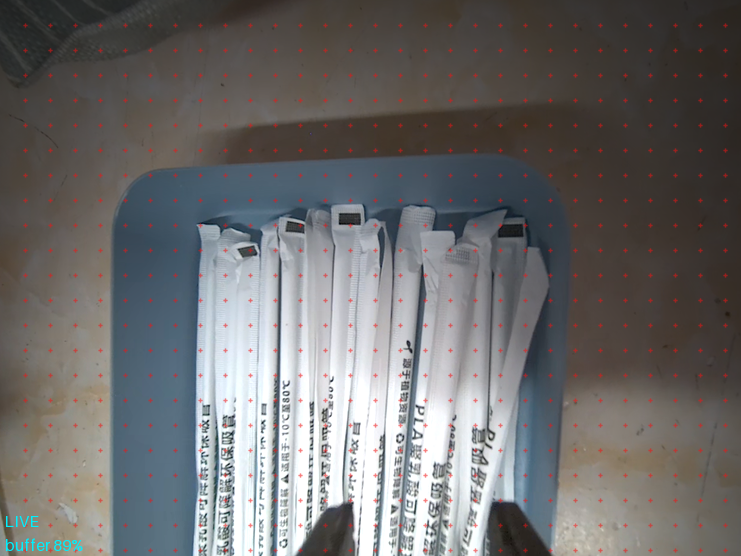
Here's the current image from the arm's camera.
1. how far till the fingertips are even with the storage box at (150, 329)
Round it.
Still 11 centimetres.
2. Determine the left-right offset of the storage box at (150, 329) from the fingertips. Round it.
It's 13 centimetres left.
